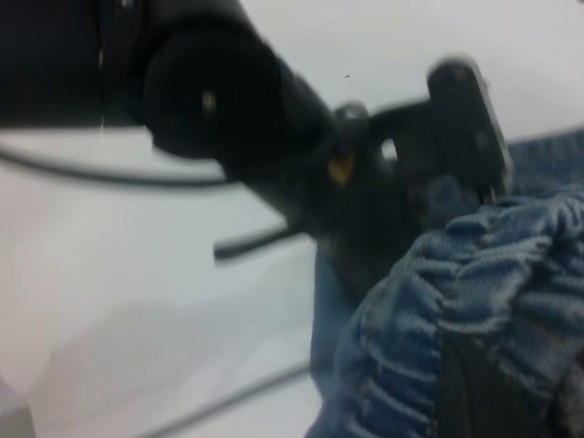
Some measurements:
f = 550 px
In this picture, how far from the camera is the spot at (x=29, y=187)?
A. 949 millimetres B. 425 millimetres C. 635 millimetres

C. 635 millimetres

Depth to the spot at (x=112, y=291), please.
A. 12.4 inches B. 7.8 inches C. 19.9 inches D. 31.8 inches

C. 19.9 inches

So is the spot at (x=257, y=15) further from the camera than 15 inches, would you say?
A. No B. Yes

B. Yes

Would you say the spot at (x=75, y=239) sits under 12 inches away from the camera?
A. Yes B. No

B. No

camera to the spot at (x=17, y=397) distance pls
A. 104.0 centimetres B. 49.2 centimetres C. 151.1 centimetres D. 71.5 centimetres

B. 49.2 centimetres

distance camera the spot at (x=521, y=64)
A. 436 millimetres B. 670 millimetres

A. 436 millimetres

